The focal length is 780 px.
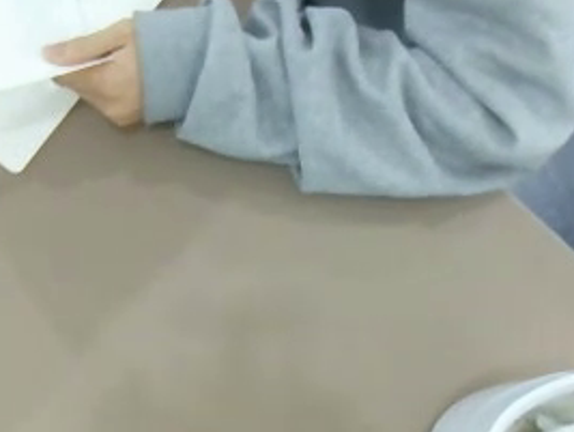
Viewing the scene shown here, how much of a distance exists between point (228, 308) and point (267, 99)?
5.84 inches

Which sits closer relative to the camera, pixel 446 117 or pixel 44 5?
pixel 446 117

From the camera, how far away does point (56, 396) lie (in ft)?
1.73

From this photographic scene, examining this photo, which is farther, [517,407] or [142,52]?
[142,52]

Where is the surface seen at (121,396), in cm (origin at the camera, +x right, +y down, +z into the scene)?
(-11.6, 12.6, 52.9)

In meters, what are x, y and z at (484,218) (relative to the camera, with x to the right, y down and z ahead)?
(0.149, 0.000, 0.578)

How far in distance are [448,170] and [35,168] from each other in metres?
0.30

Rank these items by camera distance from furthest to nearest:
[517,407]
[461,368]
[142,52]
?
[461,368] > [142,52] > [517,407]

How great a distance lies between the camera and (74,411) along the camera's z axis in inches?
20.65

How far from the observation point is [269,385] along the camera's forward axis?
537 millimetres

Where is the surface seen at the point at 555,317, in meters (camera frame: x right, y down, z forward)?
(0.203, 0.072, 0.562)

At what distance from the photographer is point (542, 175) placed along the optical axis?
1.58 meters

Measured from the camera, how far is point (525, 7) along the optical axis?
1.616 feet

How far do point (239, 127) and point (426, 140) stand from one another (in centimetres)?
12.7

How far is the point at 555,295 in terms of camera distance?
56.6cm

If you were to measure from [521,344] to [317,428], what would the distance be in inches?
6.43

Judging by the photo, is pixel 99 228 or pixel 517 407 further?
pixel 99 228

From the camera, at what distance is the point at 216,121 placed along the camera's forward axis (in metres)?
0.52

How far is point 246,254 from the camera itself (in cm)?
56.0

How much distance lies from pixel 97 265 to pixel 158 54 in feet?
0.52

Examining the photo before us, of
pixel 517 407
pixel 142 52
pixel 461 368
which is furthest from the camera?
pixel 461 368

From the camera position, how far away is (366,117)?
519 millimetres

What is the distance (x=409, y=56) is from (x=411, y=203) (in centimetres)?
11.2
